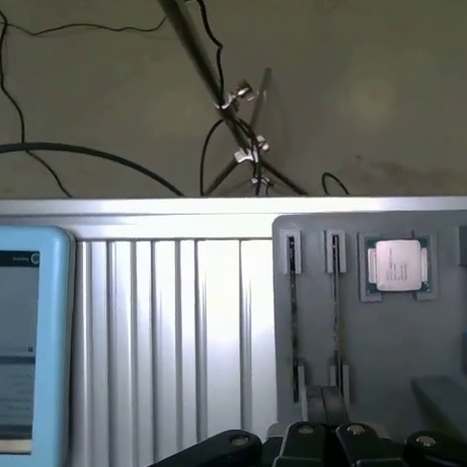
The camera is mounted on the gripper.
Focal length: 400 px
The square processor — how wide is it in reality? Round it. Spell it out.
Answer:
Five centimetres
